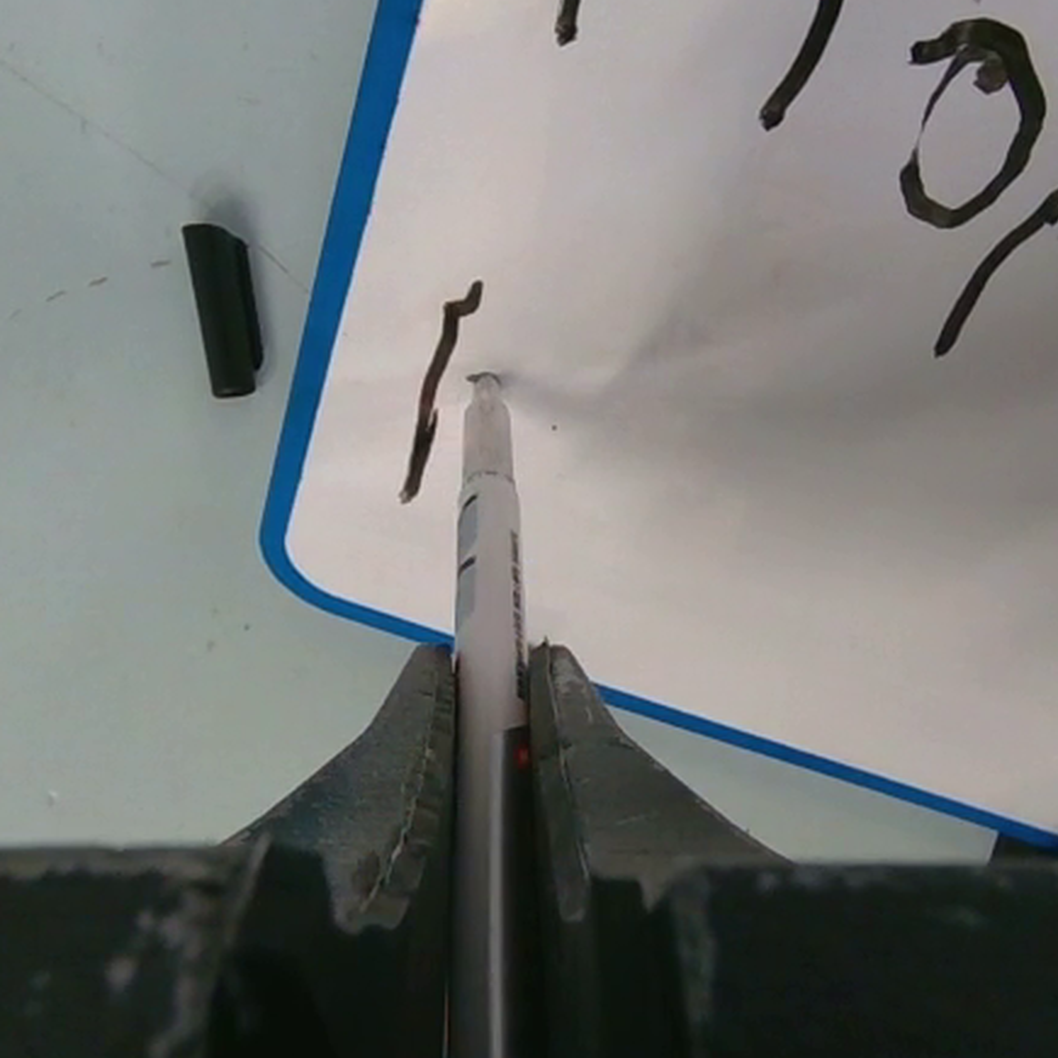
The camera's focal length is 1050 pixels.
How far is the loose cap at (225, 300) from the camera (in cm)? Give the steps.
Physical size: about 4.2 cm
Opposite edges: (211, 225), (243, 395)
Size in pixels = sqrt((243 - 211)^2 + (395 - 225)^2) = 173 px
Depth = focal length * physical size / size in pixels = 1050 * 4.2 / 173 = 25.5 cm
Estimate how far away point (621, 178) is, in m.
0.158
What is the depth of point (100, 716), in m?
0.259
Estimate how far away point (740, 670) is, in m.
0.238
